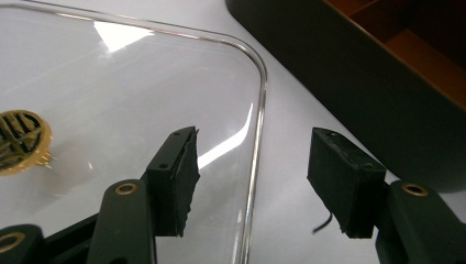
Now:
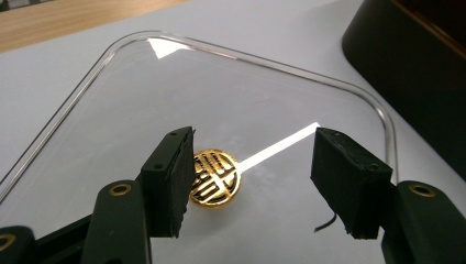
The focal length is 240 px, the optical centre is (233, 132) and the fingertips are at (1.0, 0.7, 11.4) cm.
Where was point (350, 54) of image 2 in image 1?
[235, 10]
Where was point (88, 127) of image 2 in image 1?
out of view
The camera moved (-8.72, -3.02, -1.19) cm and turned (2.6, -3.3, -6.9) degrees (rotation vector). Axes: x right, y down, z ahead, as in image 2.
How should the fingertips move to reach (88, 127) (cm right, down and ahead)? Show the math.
Same point in image 1: out of view, so can't triangulate
Estimated depth: about 17.6 cm
Right of the camera = (x - centre x) * depth / focal length = (88 - 233) * 17.6 / 240 = -10.6 cm
Down from the camera = (y - centre y) * depth / focal length = (127 - 132) * 17.6 / 240 = -0.4 cm
From the fingertips = (right, down, depth) - fingertips = (-10.6, -0.4, 17.6) - (1.0, 0.7, 11.4) = (-11.6, -1.1, 6.2) cm
Between the fingers? no
